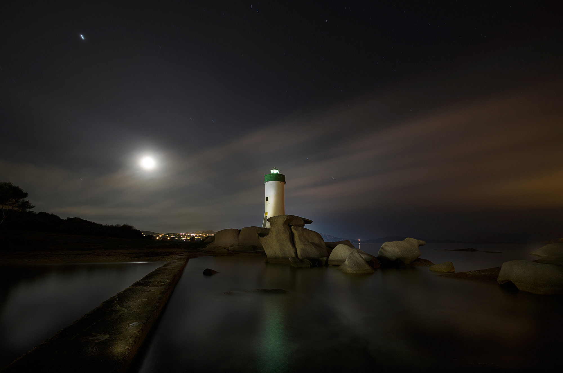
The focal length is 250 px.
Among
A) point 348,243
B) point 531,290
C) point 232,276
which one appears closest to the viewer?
point 531,290

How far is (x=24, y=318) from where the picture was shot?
480 cm

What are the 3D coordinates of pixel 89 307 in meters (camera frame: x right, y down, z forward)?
(-4.35, 2.74, 5.58)

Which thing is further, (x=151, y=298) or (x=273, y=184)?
(x=273, y=184)

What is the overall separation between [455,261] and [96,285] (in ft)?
74.4

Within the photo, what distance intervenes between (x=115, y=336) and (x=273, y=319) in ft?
8.87

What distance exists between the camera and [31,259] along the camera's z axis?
12.3m

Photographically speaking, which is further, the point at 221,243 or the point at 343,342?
the point at 221,243

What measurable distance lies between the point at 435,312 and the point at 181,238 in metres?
50.0

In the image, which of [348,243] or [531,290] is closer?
[531,290]

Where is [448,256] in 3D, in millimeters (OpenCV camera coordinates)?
(16676, 7048, 24609)

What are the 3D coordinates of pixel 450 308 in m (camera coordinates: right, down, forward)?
(3.96, 2.85, 5.74)

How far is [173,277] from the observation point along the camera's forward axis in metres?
7.52

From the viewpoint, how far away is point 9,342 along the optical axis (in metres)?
3.74

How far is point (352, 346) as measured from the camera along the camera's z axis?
12.3 feet

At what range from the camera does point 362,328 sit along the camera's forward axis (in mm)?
4562

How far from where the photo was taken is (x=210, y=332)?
425 cm

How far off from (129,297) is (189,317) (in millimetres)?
1237

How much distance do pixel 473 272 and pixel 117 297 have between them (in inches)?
489

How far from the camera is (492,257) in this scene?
2322cm

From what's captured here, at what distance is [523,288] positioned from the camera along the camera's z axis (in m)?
7.08

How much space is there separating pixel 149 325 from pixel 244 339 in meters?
1.54

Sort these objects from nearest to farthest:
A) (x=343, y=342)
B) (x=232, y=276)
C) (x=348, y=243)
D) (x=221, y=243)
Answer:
(x=343, y=342)
(x=232, y=276)
(x=348, y=243)
(x=221, y=243)
